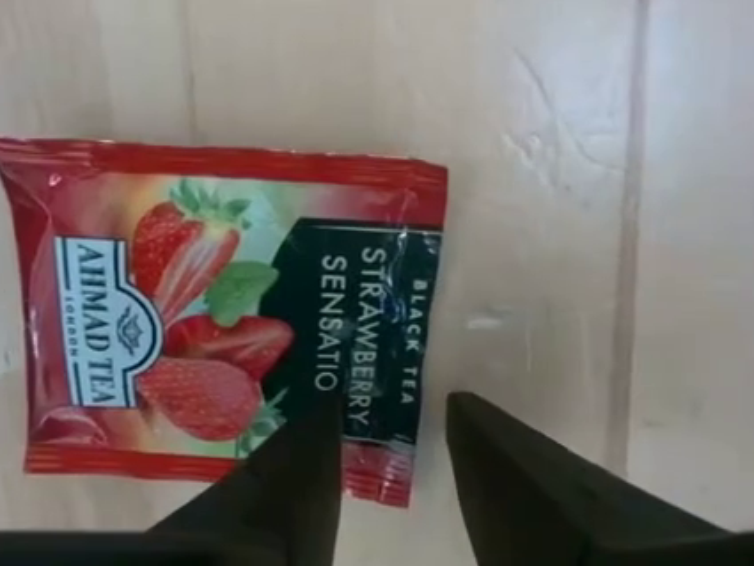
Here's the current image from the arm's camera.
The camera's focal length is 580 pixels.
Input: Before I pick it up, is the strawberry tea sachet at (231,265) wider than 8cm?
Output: no
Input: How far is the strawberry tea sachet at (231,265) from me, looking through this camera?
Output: 8cm
